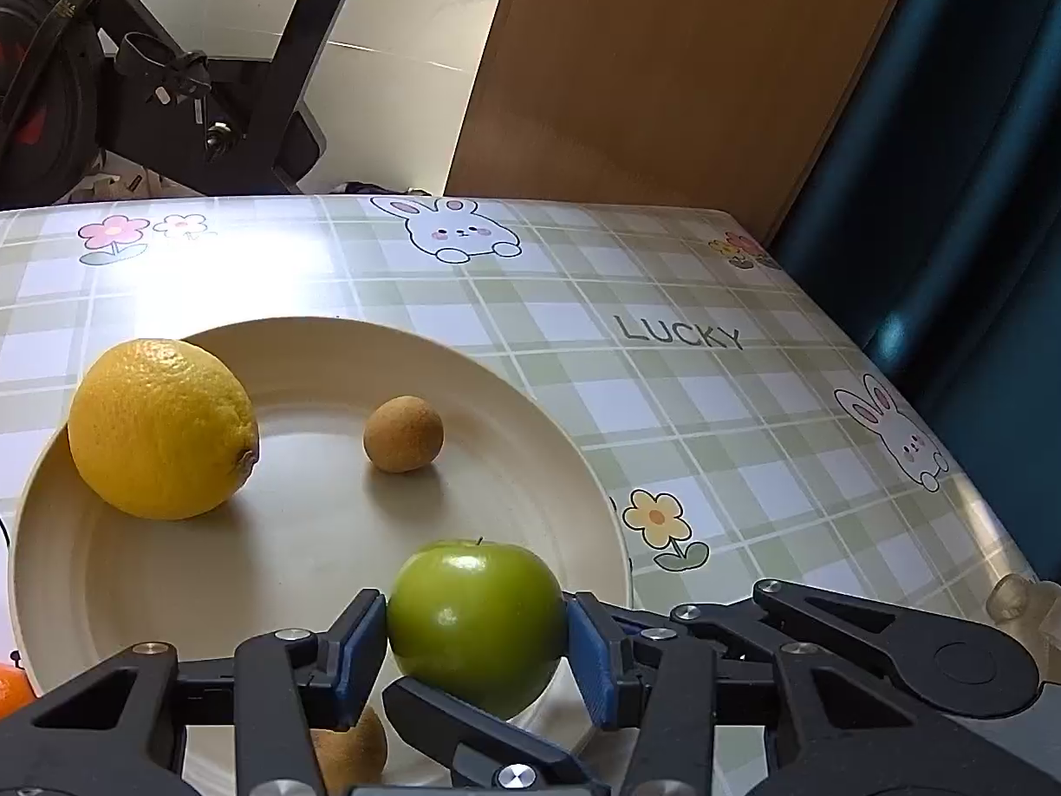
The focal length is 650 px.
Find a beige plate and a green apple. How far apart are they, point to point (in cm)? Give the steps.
Beige plate: pixel (319, 526), depth: about 21.1 cm
Green apple: pixel (478, 620), depth: about 13.4 cm
Gap across the image: about 5.4 cm
Depth gap = 21.1 - 13.4 = 7.7 cm
Total distance = sqrt(gap across the image^2 + depth gap^2) = sqrt(5.4^2 + 7.7^2) = 9.4 cm
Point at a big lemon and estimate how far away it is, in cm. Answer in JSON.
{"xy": [160, 425], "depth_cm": 16.4}
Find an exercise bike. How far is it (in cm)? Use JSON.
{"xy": [223, 127], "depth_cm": 81.6}
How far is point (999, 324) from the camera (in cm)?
36.3
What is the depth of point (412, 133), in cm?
107.7
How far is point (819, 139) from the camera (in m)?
0.47
